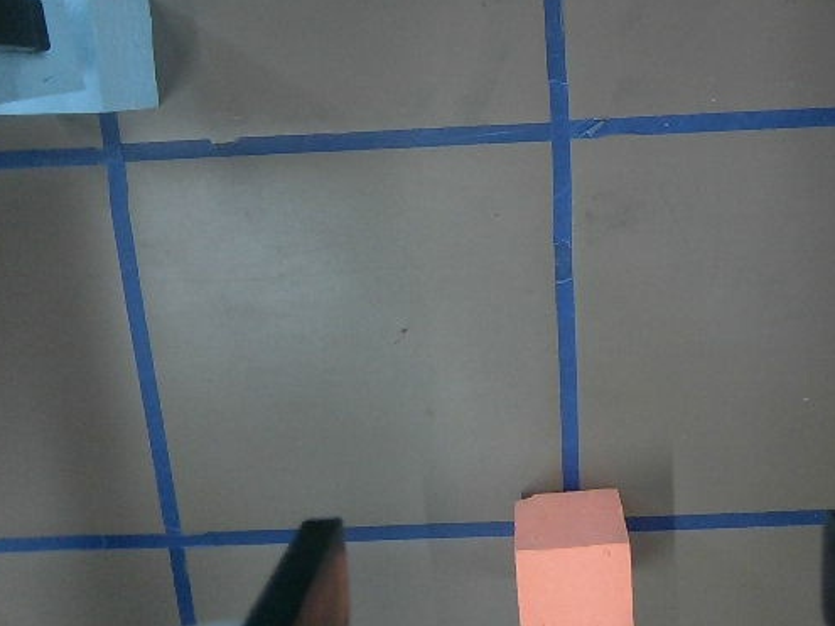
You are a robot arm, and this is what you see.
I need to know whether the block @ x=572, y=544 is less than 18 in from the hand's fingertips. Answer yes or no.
yes
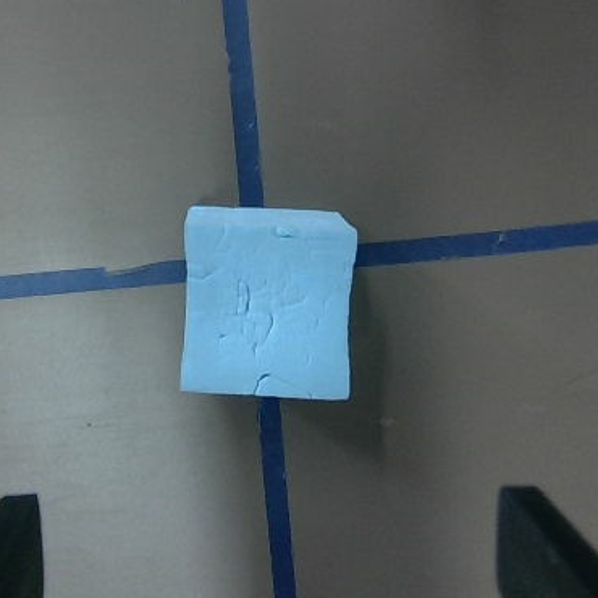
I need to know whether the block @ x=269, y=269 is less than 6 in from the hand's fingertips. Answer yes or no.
yes
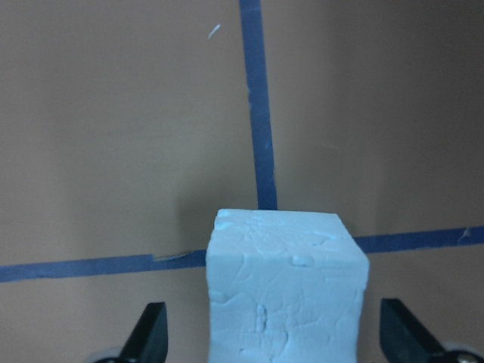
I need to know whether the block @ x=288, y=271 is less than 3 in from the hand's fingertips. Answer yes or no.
yes
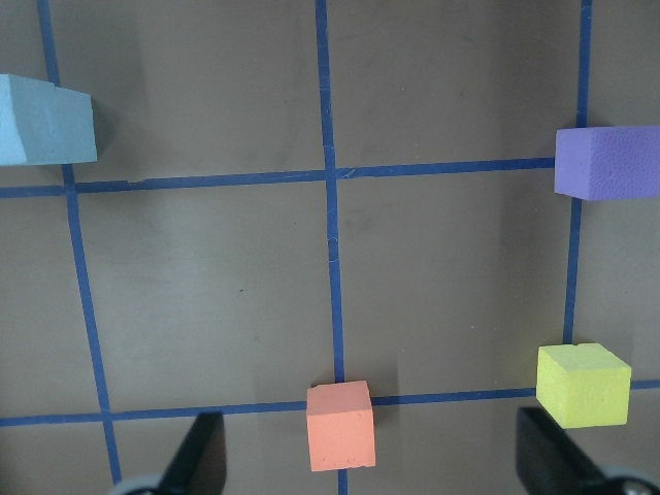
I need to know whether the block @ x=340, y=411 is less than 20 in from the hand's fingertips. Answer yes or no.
yes
